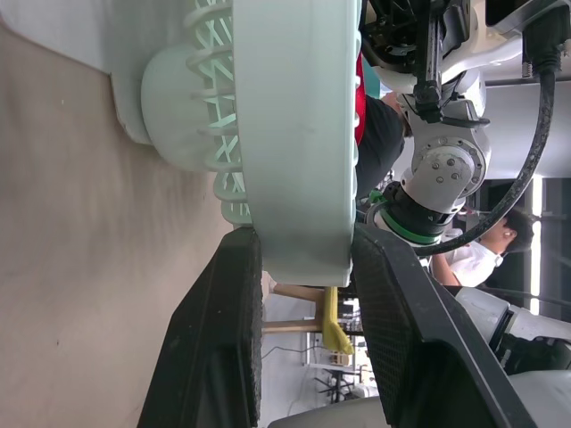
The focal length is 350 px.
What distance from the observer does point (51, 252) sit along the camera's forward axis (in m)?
0.099

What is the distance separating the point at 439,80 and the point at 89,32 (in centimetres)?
17.4

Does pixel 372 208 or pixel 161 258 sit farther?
pixel 372 208

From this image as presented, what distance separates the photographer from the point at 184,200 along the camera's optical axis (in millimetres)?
175

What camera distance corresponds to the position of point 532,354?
0.280m

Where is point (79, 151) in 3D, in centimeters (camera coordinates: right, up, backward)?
(-6.4, 2.0, -10.9)

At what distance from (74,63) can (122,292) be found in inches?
3.10

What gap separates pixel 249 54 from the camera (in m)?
0.070

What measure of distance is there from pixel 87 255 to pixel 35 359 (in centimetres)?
3.2

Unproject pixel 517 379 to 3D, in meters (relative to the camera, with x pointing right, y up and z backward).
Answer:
(0.170, -0.122, -0.255)

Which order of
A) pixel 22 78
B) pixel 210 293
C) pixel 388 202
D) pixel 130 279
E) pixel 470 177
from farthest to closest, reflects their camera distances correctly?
pixel 388 202
pixel 470 177
pixel 130 279
pixel 22 78
pixel 210 293

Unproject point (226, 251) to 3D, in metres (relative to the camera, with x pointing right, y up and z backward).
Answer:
(-0.013, -0.008, -0.075)

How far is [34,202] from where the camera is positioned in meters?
0.094

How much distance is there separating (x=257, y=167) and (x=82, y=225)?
2.67 inches

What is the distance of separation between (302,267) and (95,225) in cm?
7.1

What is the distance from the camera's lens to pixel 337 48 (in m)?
0.069

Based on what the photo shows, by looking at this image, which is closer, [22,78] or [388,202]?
[22,78]

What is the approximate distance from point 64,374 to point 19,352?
0.061 ft

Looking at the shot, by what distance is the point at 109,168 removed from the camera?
12.2 cm

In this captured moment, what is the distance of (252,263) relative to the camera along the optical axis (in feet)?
0.240

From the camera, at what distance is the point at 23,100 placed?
90 millimetres

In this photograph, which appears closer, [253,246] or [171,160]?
[253,246]

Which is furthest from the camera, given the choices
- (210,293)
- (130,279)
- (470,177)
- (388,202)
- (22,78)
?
(388,202)
